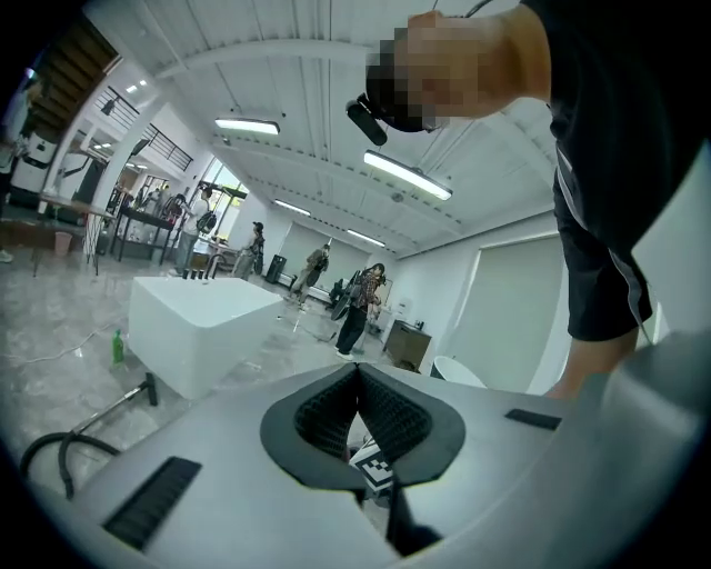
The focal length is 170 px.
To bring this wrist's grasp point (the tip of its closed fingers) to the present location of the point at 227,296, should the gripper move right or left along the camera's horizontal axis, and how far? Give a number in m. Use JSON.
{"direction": "left", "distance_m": 1.181}

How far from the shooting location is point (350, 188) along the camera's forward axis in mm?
3190

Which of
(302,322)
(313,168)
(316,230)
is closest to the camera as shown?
(313,168)

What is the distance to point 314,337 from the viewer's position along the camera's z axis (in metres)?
2.807

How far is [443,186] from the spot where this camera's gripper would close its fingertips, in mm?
2365

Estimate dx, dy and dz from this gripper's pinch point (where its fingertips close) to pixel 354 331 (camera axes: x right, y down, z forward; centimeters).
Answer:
(-2.2, 65.3, 232.1)

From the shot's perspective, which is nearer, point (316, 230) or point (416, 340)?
point (416, 340)

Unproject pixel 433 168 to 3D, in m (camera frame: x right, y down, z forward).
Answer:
(1.037, -1.544, 1.868)

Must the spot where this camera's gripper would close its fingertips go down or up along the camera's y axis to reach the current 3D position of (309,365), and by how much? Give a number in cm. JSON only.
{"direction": "down", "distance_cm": 92.7}

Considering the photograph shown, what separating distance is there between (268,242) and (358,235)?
2.715 m

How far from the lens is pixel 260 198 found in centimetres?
444.0

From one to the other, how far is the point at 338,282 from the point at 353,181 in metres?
2.903

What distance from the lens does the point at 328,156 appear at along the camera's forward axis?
94.38 inches

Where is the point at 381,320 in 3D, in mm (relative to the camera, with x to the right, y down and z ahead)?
(736, 1050, 4726)

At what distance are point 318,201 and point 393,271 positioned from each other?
2991mm

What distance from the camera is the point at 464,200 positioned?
217.0 cm

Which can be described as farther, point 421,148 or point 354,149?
point 354,149

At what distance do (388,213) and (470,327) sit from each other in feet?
9.454

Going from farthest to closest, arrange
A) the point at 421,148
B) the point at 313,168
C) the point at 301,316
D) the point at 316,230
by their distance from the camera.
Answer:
the point at 316,230 → the point at 301,316 → the point at 313,168 → the point at 421,148

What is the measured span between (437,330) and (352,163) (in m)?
3.263

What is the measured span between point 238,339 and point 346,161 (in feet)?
9.439

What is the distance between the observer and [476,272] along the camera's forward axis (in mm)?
2542

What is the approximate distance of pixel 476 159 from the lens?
1.420 meters

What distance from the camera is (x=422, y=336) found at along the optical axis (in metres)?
2.895

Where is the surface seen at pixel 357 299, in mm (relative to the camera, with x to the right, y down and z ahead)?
(19, 228, 2464)

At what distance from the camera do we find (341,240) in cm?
492.2
